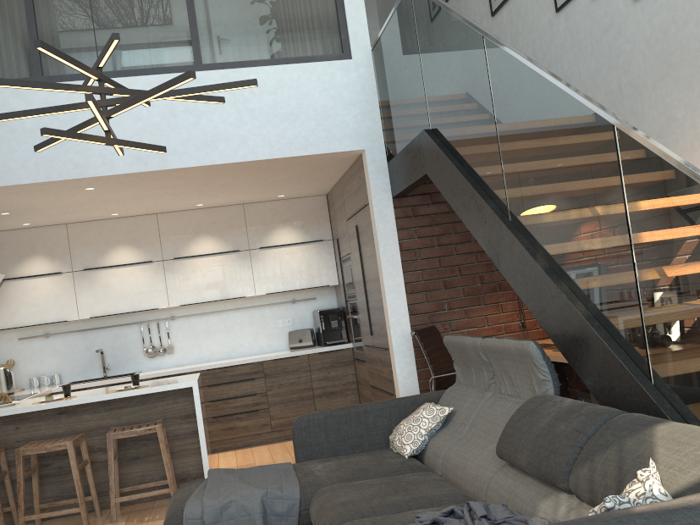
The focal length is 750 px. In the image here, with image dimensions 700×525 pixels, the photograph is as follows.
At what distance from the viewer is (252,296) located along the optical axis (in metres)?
7.62

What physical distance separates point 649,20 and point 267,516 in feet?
11.2

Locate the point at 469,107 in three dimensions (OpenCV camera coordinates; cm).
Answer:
(64, -83, 406)

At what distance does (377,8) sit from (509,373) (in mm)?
7710

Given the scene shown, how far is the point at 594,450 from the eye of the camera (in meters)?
2.37

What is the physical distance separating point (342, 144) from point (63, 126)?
202 cm

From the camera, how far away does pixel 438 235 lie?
5.84m

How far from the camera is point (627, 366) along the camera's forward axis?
2715 mm

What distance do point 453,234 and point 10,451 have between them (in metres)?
3.64

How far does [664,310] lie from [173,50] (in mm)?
4278

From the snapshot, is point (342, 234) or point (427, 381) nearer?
point (427, 381)

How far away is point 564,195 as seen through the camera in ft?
10.2

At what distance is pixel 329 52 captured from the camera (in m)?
5.83

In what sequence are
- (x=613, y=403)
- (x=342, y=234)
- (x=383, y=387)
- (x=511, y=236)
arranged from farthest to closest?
(x=342, y=234)
(x=383, y=387)
(x=511, y=236)
(x=613, y=403)

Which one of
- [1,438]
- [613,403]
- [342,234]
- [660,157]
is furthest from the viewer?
[342,234]

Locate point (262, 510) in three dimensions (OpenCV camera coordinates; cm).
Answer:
(-41, 116, 348)

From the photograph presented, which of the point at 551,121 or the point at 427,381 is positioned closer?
the point at 551,121

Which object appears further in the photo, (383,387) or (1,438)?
(383,387)

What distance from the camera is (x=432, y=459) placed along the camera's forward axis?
383 cm

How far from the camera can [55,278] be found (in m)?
7.30

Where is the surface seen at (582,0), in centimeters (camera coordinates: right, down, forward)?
(154, -173, 500)

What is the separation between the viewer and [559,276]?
3.25m

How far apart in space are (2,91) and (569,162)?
4136 mm
